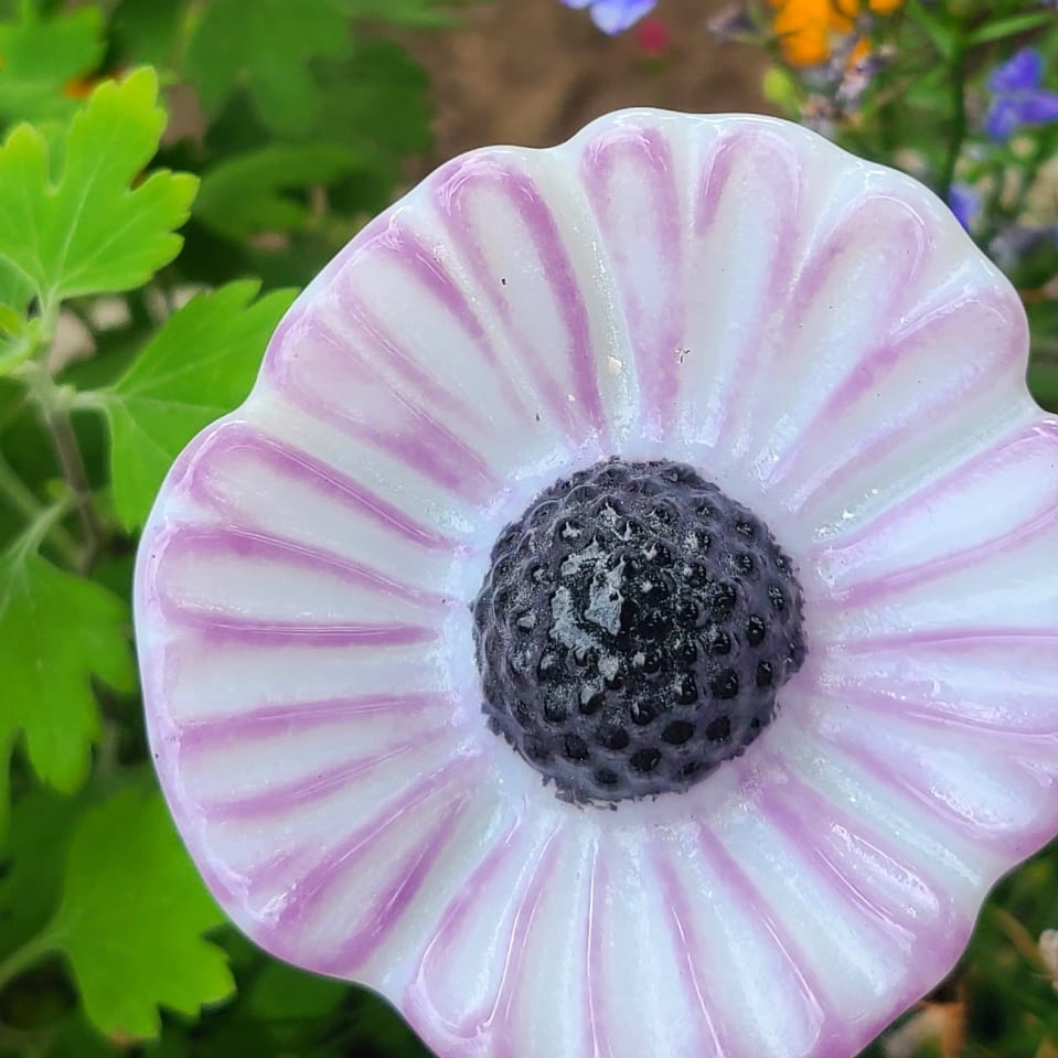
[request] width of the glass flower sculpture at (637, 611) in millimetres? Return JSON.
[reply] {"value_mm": 93}
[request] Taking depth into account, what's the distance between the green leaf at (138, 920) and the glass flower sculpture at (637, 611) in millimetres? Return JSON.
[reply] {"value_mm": 104}
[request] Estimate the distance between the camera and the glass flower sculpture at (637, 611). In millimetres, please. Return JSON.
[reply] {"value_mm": 174}
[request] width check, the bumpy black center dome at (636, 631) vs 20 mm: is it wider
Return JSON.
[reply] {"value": true}
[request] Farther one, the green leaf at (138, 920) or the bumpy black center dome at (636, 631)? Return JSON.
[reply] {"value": "green leaf"}
